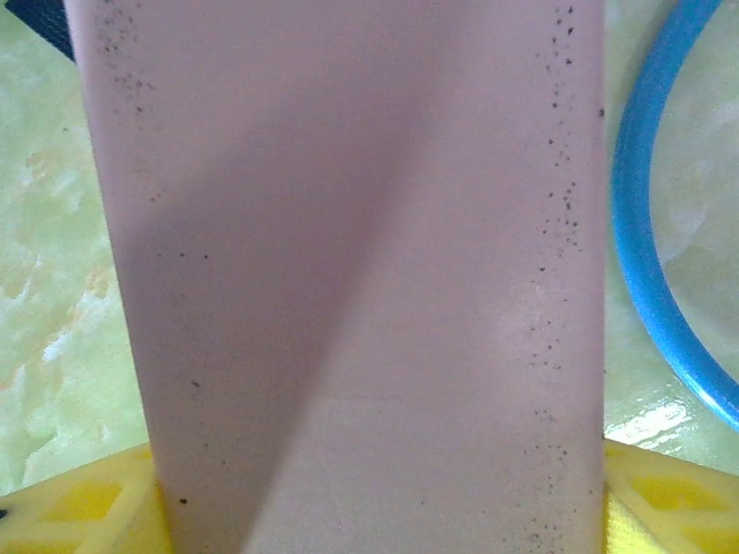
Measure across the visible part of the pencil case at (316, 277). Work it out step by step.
Physical size ≈ 6.5 cm
Endpoints: (118, 277), (603, 277)
Size in the image = 603 - 118 = 485 px
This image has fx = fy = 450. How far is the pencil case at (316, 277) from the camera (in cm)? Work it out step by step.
Depth = focal length · physical size / size in the image = 450 · 6.5 / 485 = 6.0 cm
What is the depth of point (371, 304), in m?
0.061
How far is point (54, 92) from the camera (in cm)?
15.6
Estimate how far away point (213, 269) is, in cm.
6.1
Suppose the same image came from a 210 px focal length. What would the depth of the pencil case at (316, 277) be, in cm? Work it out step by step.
Depth = focal length · physical size / size in the image = 210 · 6.5 / 485 = 2.8 cm
